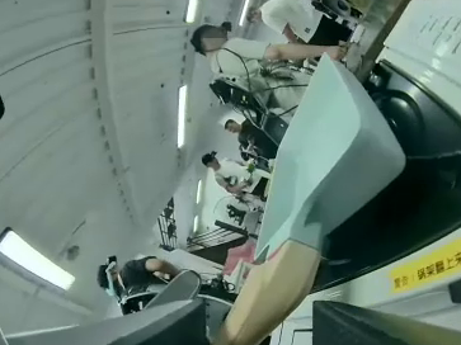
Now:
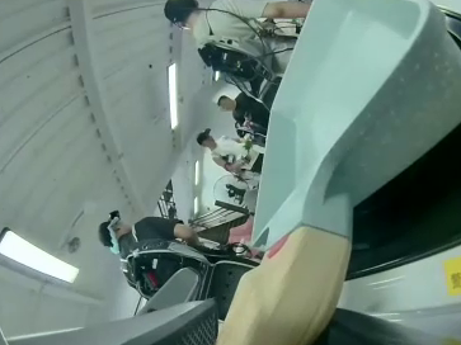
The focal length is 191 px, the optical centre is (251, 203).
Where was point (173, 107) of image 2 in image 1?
[181, 126]
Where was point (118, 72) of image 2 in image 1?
[131, 89]
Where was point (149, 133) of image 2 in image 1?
[155, 150]
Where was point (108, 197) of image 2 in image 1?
[111, 209]
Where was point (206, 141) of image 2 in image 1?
[210, 162]
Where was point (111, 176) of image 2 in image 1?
[115, 189]
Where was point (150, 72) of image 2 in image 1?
[161, 92]
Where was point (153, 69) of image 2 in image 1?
[164, 88]
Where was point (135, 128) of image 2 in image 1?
[142, 144]
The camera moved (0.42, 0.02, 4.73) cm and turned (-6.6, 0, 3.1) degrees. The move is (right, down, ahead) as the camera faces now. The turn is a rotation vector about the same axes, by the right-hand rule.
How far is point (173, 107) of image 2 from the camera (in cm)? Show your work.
Same point in image 1: (181, 126)
Lens distortion: too large to triangulate
Depth ≈ 316.0 cm
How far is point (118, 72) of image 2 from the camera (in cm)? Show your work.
Same point in image 1: (131, 89)
Lens distortion: too large to triangulate
Depth ≈ 201.5 cm
